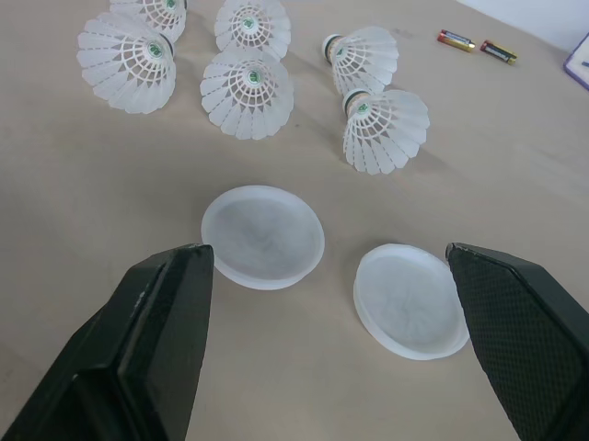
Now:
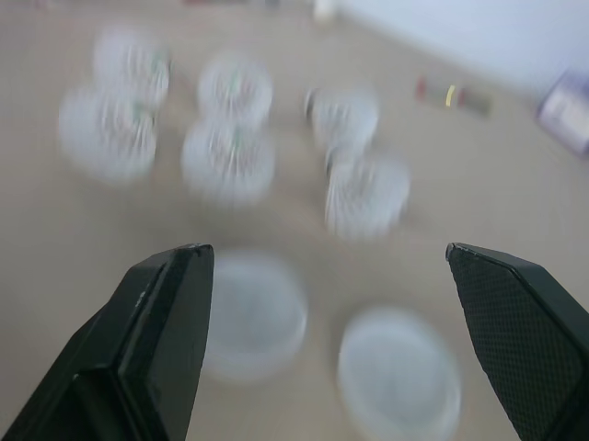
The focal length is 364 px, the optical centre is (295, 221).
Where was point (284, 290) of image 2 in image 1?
[302, 221]
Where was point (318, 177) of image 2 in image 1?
[336, 118]
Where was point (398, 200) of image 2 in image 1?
[415, 144]
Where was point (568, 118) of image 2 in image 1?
out of view
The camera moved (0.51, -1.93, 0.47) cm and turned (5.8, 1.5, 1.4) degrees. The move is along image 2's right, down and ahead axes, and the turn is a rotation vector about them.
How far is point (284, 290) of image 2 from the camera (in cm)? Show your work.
Same point in image 1: (302, 221)
Lens distortion: small
With the camera's turn undone = (302, 221) rotated by (-5.8, -1.5, -1.4) degrees = (293, 258)
Shift in y = 258 − 290 = -32 px
Pixels from centre = 258 − 221 = 37 px
Depth = (focal length × move down − pixels from centre × move ahead) / shift = (364 × (-1.93) − 37 × 0.47) / (-32) = (-702.52 − 17.39) / (-32) = -719.91 / (-32) = 22.5 cm
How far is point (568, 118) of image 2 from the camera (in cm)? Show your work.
Same point in image 1: out of view, so can't triangulate
Estimated depth ≈ 56.4 cm
